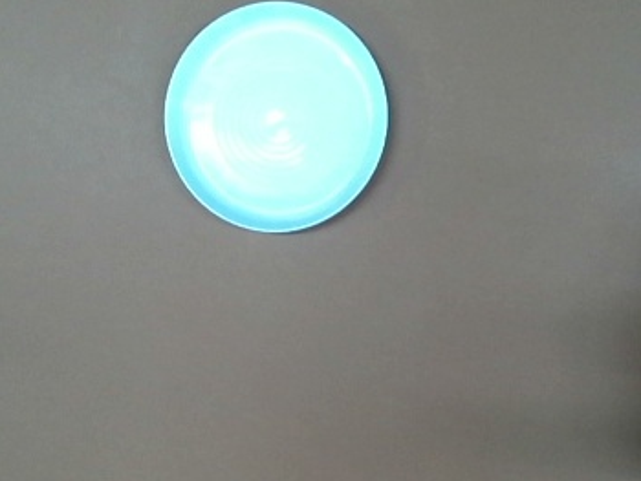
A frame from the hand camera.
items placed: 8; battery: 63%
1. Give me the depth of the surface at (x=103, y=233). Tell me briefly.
Maybe 24.9 inches.
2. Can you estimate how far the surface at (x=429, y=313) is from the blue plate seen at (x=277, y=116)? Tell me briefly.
Around 8.3 inches, point to point.
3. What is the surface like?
It is a plain, smooth, grey-brown surface.
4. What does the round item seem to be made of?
Shiny plastic, it seems
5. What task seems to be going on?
Possibly picking up a plate
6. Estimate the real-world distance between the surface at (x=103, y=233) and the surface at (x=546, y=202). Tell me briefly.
Close to 15.0 inches.
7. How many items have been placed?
8 items
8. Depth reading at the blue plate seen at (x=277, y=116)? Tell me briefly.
Approximately 23.9 inches.
